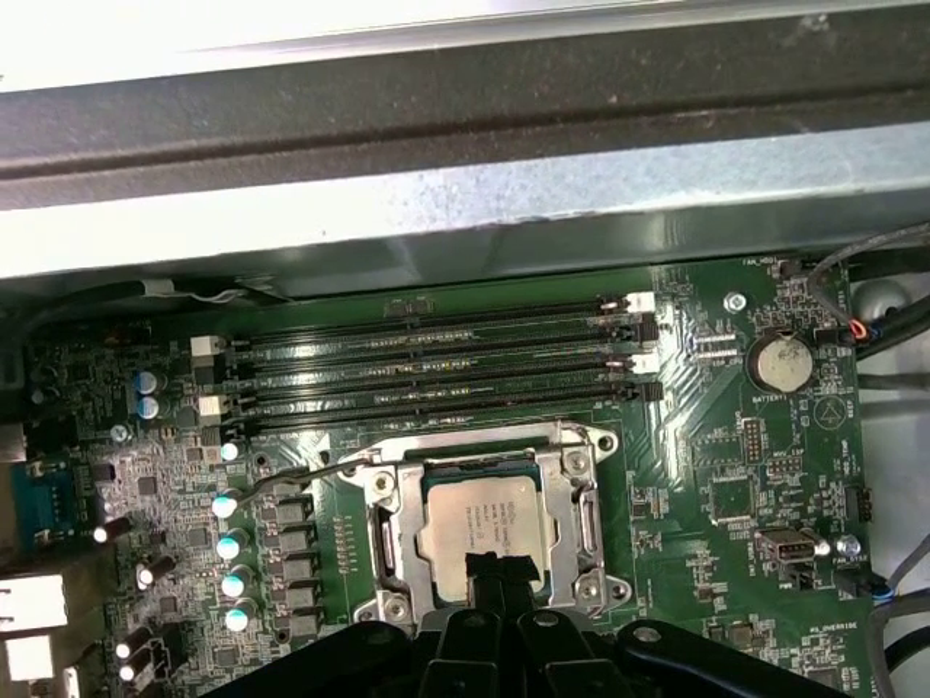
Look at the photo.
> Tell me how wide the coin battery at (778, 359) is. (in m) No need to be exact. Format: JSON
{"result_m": 0.02}
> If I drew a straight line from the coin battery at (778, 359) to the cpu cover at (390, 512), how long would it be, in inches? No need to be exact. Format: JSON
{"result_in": 6}
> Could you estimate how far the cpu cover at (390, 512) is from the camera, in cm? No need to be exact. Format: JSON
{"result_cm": 21}
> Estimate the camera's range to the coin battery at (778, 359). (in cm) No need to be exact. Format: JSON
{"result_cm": 20}
